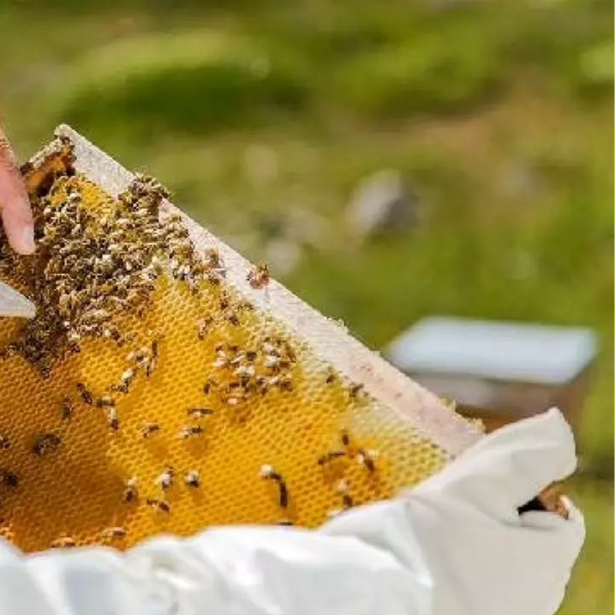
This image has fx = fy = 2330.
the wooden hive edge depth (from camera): 1.72 m.
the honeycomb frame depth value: 1.76 m.
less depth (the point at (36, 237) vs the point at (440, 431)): The point at (440, 431).
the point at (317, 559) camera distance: 1.43 m.
